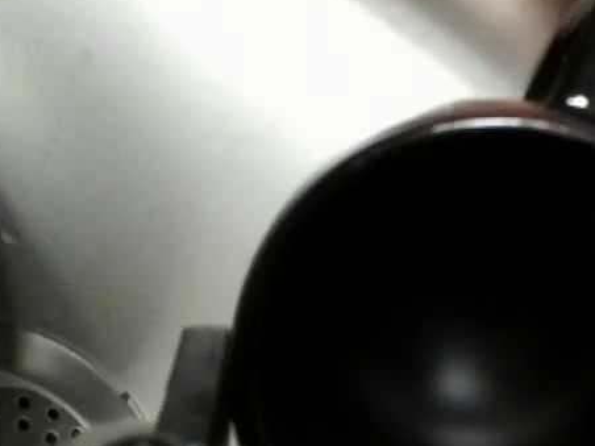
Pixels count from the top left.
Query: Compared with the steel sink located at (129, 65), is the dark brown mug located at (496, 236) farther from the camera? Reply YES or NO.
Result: NO
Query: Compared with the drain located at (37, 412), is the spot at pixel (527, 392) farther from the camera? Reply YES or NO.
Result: NO
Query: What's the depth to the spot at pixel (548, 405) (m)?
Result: That's 0.179 metres.
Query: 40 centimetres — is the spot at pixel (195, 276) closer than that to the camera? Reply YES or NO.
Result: YES
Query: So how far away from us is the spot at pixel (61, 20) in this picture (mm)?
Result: Maybe 266 millimetres.
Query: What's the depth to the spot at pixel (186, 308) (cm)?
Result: Around 26.5 centimetres.
